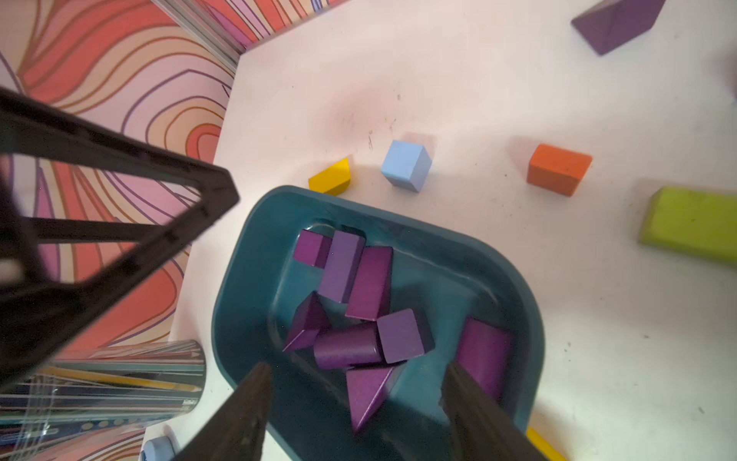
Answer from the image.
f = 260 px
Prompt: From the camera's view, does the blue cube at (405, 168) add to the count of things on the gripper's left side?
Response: no

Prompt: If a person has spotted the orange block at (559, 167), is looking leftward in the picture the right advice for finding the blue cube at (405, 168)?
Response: yes

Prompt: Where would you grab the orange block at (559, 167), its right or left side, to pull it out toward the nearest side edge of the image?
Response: right

